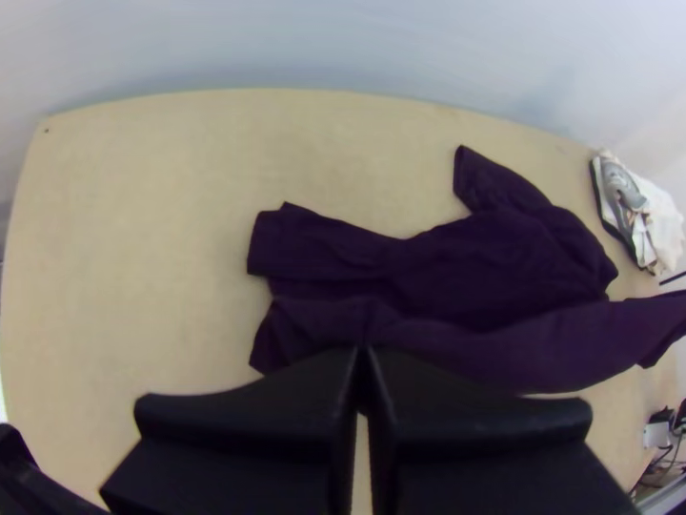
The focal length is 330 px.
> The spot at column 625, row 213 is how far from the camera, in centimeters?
46.2 centimeters
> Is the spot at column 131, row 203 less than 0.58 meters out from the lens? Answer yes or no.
yes
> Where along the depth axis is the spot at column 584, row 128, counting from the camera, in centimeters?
66.2 centimeters
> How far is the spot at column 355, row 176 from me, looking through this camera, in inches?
14.0 inches
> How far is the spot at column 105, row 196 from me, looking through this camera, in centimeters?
26.3 centimeters
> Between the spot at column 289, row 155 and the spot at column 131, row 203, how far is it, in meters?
0.174 meters
